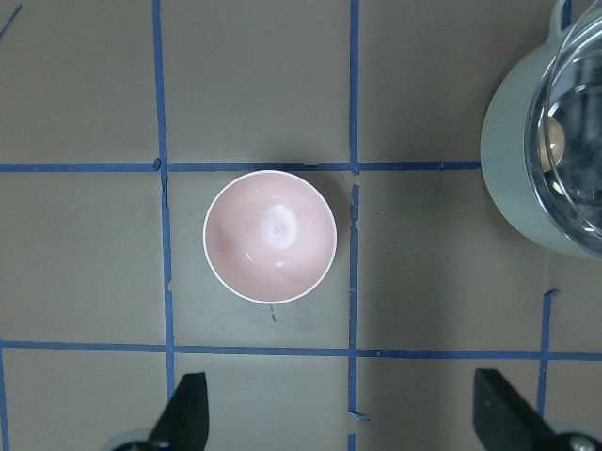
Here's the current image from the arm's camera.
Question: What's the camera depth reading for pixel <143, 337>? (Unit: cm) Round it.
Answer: 57 centimetres.

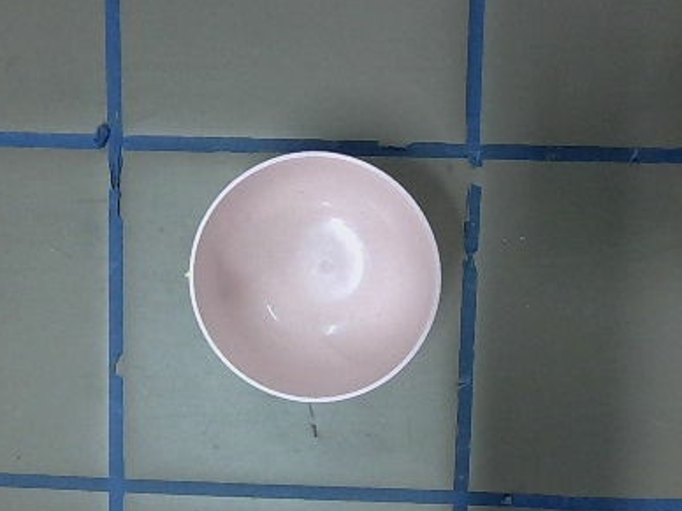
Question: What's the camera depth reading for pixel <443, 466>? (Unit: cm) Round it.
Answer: 56 centimetres.

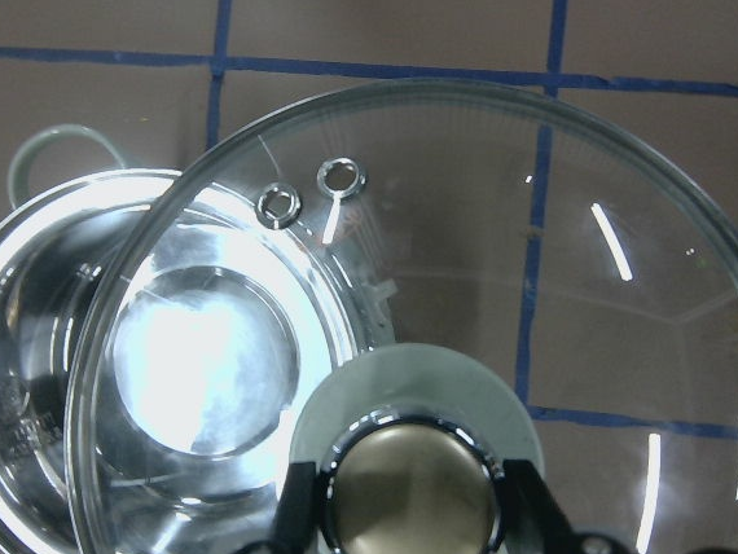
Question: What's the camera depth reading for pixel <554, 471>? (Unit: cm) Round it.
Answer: 43 centimetres.

